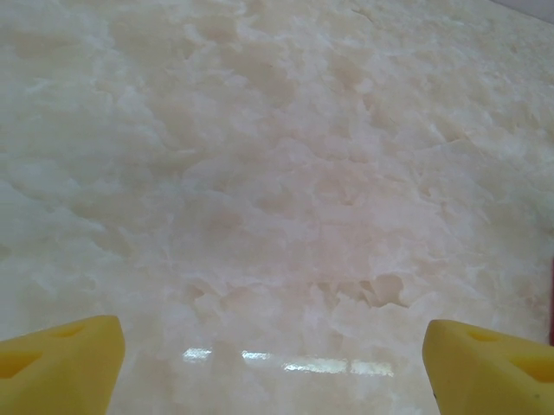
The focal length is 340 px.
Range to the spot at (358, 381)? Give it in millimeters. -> 242
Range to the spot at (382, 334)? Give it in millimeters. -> 259
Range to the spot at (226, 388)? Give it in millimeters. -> 216
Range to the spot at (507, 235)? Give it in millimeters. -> 331
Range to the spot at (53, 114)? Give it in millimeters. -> 243
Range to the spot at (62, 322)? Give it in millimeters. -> 202
